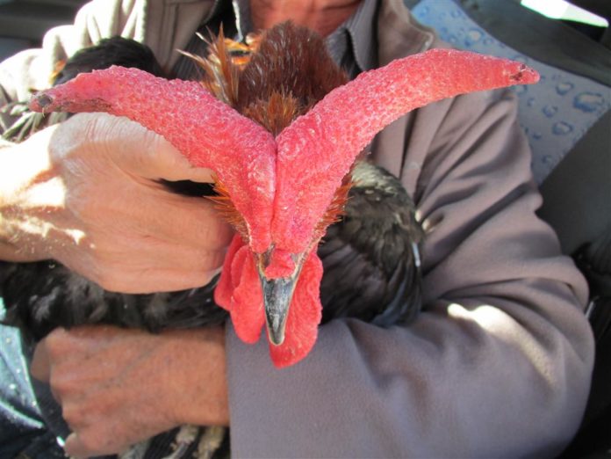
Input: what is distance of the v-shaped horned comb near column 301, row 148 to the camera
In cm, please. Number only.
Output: 28.7
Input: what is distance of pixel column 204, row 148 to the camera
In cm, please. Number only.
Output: 29.7
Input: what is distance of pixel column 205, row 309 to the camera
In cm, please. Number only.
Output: 42.9
